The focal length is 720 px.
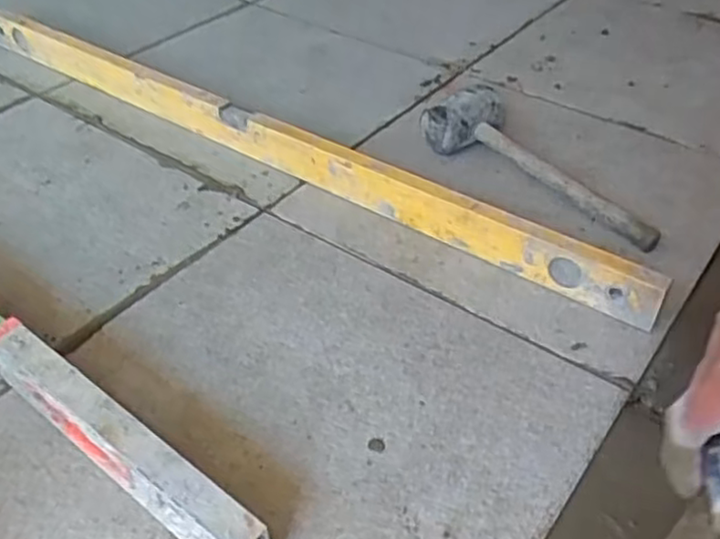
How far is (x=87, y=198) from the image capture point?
0.767m

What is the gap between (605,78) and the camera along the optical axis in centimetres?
97.4

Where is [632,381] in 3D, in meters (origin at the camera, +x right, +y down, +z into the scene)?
(0.222, 0.091, 0.581)

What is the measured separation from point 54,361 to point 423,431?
0.276 m

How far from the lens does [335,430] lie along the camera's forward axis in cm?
54.4

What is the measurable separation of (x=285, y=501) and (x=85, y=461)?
151 mm

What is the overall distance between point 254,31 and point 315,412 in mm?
718

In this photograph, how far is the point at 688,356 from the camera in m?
0.606

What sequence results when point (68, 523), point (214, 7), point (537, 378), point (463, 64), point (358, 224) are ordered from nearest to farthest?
point (68, 523) → point (537, 378) → point (358, 224) → point (463, 64) → point (214, 7)

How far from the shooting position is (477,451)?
0.529 m

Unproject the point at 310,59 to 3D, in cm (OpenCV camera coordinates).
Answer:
(-6.9, -29.6, 100.6)

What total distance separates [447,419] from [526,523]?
0.097 m

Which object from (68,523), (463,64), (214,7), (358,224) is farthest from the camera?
(214,7)

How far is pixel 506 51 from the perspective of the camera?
1.014 metres

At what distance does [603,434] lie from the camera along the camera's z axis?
535 millimetres

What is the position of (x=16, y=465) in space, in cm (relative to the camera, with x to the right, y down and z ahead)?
(-24.9, 14.2, 52.3)

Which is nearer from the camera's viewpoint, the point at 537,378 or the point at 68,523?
the point at 68,523

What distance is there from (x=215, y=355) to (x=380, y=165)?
0.257 m

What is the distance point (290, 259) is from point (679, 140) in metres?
0.499

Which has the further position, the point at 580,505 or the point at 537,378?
the point at 537,378

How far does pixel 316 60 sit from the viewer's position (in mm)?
1001

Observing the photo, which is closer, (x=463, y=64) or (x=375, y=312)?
(x=375, y=312)

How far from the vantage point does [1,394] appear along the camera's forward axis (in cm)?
57.2
